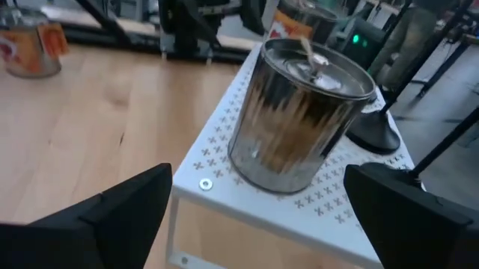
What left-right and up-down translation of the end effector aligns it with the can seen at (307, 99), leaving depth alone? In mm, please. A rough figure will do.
Relative to where the gripper currently aims, the can seen at (307, 99) lies 28 millimeters to the right and 26 millimeters up.
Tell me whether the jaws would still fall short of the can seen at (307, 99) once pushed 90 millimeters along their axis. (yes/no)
no
